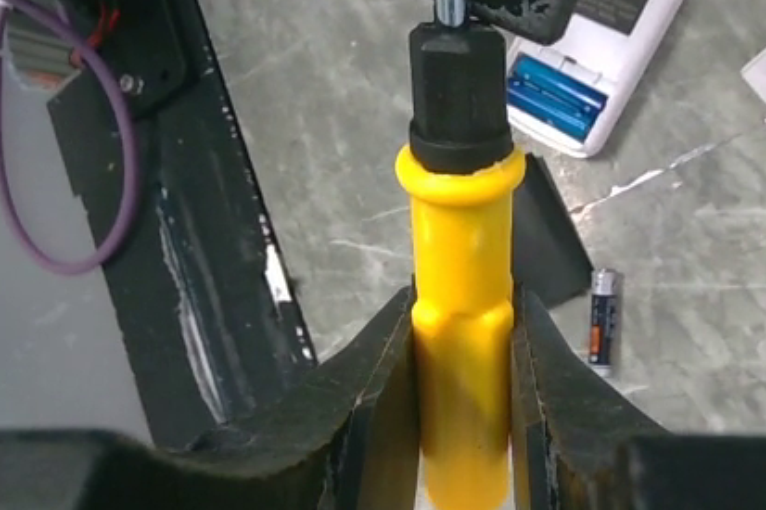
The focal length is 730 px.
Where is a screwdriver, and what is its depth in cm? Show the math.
Pixel: (462, 169)
Opposite edges: (405, 147), (514, 147)
Apparent size = 514 - 405 = 109 px
Actual size ≈ 1.6 cm
Distance = focal length × actual size / apparent size = 730 × 1.6 / 109 = 10.7 cm
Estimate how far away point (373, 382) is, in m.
0.097
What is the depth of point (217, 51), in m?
0.397
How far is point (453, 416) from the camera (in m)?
0.123
